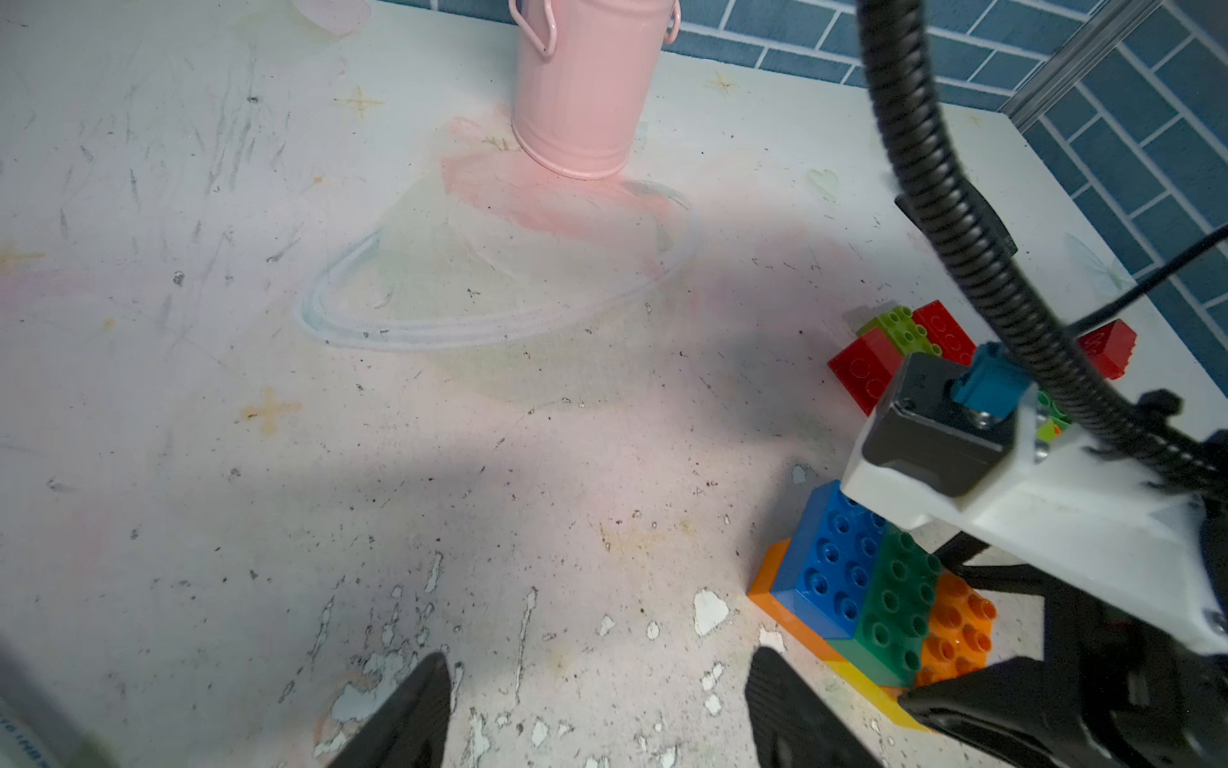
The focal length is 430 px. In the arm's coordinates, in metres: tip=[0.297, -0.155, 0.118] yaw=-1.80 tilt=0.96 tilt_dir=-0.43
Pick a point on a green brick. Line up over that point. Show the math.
Green brick: at (880, 649)
Going straight down, the gripper lands at: (531, 647)
Gap right in the picture ≈ 0.147 m
Gap up in the picture ≈ -0.001 m
Picture right, in the arm's axes = (cos(yaw), sin(yaw)) = (cos(-1.80), sin(-1.80)) = (-0.227, -0.974)
Picture up, in the arm's axes = (-sin(yaw), cos(yaw)) = (0.974, -0.227)
Move = gap right × picture right + gap up × picture up = 0.147 × (-0.227, -0.974) + (-0.001) × (0.974, -0.227) = (-0.034, -0.143) m
Target = tip + move = (0.297, -0.155) + (-0.034, -0.143) = (0.263, -0.298) m
Distance to move = √((-0.034)² + (-0.143)²) = 0.147 m
Lined up already (within 0.02 m)? 0.147 ≥ 0.02, so no
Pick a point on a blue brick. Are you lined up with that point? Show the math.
Blue brick: at (825, 574)
Going straight down, the gripper lands at: (531, 647)
Gap right in the picture ≈ 0.127 m
Gap up in the picture ≈ 0.028 m
Picture right, in the arm's axes = (cos(yaw), sin(yaw)) = (cos(-1.80), sin(-1.80)) = (-0.227, -0.974)
Picture up, in the arm's axes = (-sin(yaw), cos(yaw)) = (0.974, -0.227)
Move = gap right × picture right + gap up × picture up = 0.127 × (-0.227, -0.974) + 0.028 × (0.974, -0.227) = (-0.002, -0.130) m
Target = tip + move = (0.297, -0.155) + (-0.002, -0.130) = (0.295, -0.285) m
Distance to move = √((-0.002)² + (-0.130)²) = 0.130 m
Lined up (within 0.02 m)? 0.130 ≥ 0.02, so no
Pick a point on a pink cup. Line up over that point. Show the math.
Pink cup: at (590, 59)
Going straight down, the gripper lands at: (531, 647)
Gap right in the picture ≈ 0.004 m
Gap up in the picture ≈ 0.287 m
Picture right, in the arm's axes = (cos(yaw), sin(yaw)) = (cos(-1.80), sin(-1.80)) = (-0.227, -0.974)
Picture up, in the arm's axes = (-sin(yaw), cos(yaw)) = (0.974, -0.227)
Move = gap right × picture right + gap up × picture up = 0.004 × (-0.227, -0.974) + 0.287 × (0.974, -0.227) = (0.279, -0.069) m
Target = tip + move = (0.297, -0.155) + (0.279, -0.069) = (0.576, -0.224) m
Distance to move = √(0.279² + (-0.069)²) = 0.287 m
Lined up already (within 0.02 m)? 0.287 ≥ 0.02, so no
